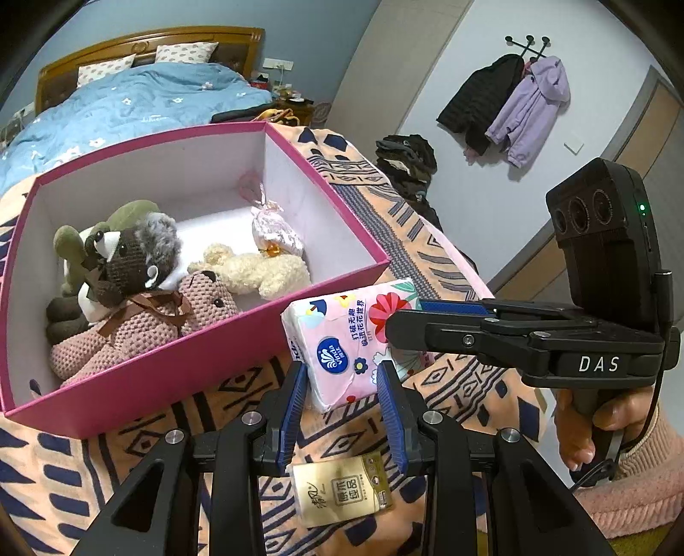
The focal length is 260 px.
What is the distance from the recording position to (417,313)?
116mm

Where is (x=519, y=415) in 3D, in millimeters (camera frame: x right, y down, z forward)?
(249, 161, 289)

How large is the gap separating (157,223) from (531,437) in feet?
1.63

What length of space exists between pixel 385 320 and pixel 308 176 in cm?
17.5

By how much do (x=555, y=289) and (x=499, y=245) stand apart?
1.329 ft

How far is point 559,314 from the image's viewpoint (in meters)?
0.12

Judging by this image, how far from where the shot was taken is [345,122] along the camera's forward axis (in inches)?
73.38

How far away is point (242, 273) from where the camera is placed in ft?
0.70

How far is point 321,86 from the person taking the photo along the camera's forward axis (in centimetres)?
169.2

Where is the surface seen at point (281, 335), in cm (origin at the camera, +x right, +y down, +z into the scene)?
(-4.5, 2.4, 18.7)

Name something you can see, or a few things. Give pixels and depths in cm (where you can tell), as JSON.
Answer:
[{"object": "small wrapped bag", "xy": [273, 231], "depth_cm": 22.9}, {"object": "blue quilt", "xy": [141, 102]}, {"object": "pink flowered tissue pack", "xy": [346, 342], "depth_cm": 12.1}, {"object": "pink box", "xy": [205, 368], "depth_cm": 15.3}, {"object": "gold tissue pack", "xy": [342, 492], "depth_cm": 16.1}]

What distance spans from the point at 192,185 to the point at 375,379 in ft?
1.02

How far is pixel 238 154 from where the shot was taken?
272mm

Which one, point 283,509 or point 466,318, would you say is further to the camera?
point 283,509

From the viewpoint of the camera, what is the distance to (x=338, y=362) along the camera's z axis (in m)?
0.12

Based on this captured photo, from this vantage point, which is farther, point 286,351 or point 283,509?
point 286,351

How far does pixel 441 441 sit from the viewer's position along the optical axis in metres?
0.07

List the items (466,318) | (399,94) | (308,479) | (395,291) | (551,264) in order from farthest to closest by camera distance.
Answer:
(399,94)
(551,264)
(308,479)
(395,291)
(466,318)
